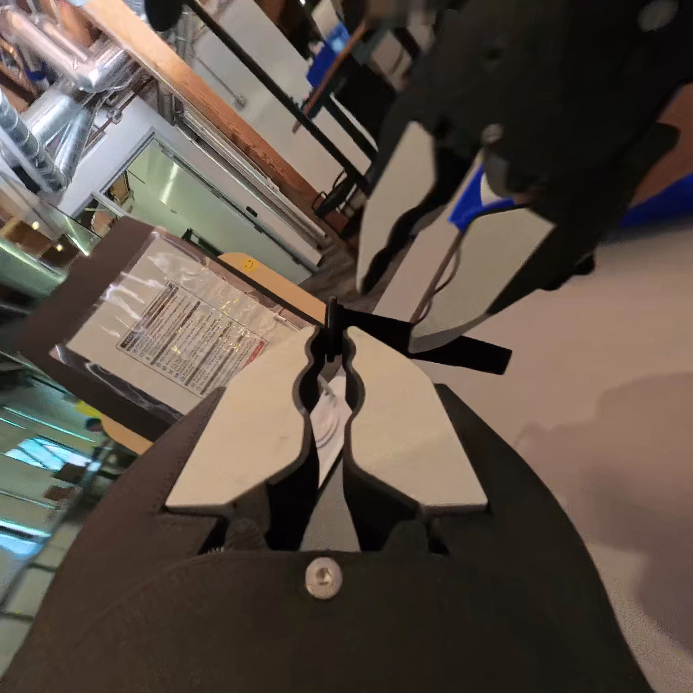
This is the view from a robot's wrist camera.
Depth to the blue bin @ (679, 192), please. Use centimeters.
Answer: 33.7 cm or so.
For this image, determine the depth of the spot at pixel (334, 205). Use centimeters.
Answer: Roughly 248.5 cm.
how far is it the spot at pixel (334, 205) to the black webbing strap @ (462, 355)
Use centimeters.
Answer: Roughly 254.7 cm in a straight line.
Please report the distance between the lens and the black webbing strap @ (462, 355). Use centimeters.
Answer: The black webbing strap @ (462, 355) sits about 18.5 cm away.
